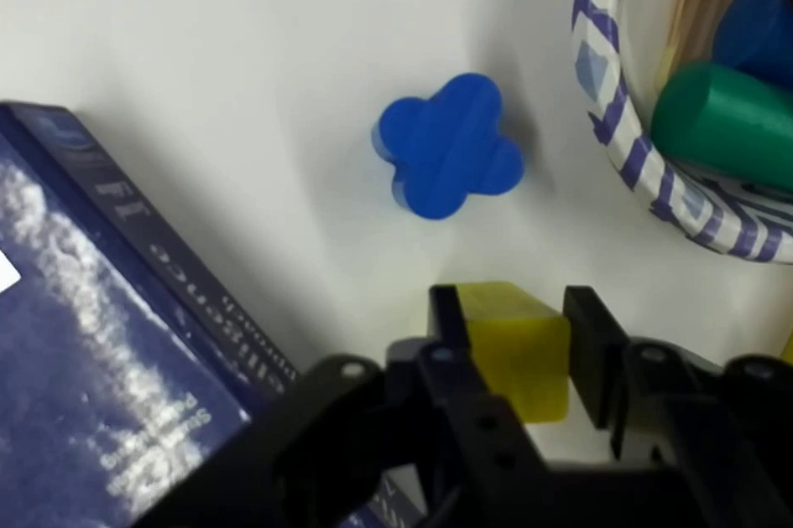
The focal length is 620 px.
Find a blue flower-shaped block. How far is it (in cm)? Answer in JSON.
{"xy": [449, 147], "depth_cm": 17.9}
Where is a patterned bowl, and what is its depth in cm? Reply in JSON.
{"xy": [636, 160], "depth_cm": 18.7}
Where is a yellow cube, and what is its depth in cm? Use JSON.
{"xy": [519, 364], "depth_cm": 16.2}
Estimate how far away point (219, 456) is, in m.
0.096
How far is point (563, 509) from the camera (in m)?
0.077
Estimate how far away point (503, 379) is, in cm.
16.2
